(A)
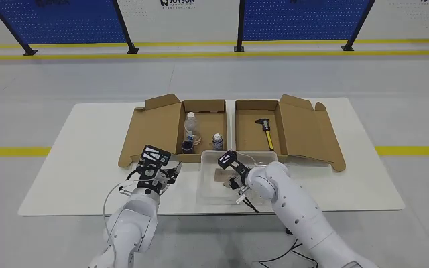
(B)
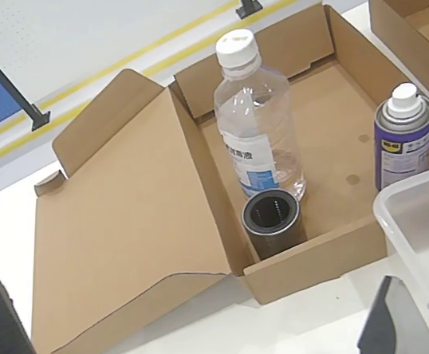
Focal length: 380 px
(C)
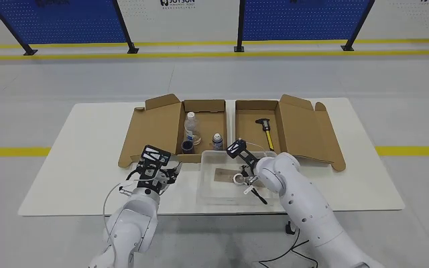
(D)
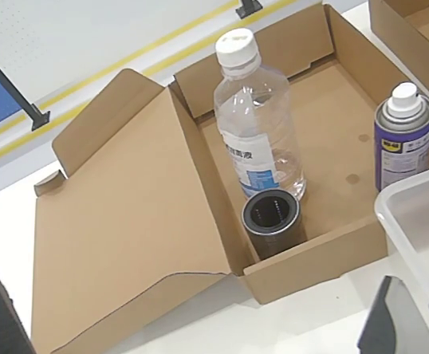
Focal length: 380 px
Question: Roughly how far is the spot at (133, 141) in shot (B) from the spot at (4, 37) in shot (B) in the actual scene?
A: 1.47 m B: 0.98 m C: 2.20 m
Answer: C

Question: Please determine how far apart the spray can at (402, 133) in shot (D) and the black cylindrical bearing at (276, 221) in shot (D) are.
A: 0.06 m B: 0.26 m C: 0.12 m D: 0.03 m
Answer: C

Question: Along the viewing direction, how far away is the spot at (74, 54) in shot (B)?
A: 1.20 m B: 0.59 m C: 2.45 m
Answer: C

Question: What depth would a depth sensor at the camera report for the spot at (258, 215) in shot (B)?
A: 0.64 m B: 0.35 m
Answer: B

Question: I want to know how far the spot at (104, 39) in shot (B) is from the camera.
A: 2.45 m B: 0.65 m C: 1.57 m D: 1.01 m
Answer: A

